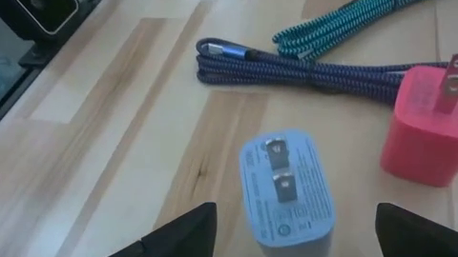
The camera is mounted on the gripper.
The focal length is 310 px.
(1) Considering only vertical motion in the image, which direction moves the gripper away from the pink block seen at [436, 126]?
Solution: Down
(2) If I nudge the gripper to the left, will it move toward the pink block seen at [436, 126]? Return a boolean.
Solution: False
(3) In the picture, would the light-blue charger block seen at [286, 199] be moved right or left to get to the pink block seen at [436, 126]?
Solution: Right
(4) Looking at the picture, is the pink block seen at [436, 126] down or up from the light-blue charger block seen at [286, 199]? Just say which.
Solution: Up
